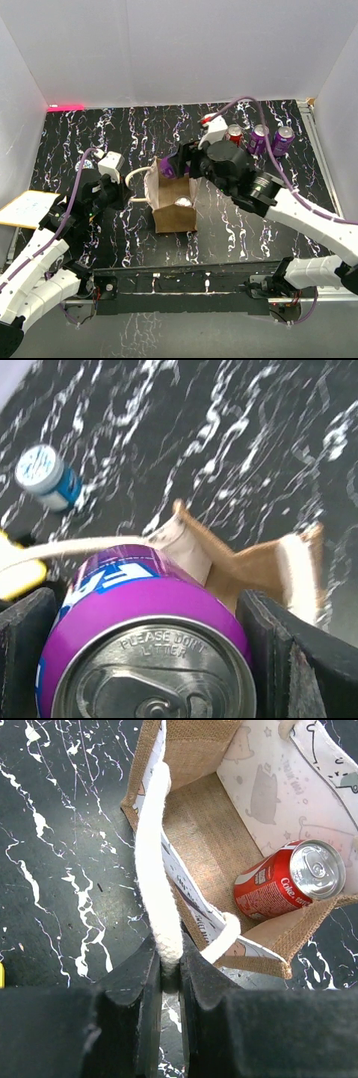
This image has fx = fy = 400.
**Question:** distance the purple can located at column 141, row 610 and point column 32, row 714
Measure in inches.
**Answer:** 2.1 inches

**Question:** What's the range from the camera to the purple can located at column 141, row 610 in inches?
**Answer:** 4.0 inches

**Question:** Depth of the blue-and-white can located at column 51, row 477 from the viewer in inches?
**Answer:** 20.3 inches

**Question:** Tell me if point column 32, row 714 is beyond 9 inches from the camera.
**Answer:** no

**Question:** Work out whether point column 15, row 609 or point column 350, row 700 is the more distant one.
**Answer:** point column 15, row 609

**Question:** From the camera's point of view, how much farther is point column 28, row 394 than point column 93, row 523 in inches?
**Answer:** 6.2 inches

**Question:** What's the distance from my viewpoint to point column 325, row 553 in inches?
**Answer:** 17.5 inches

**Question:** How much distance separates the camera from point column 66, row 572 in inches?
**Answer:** 20.6 inches

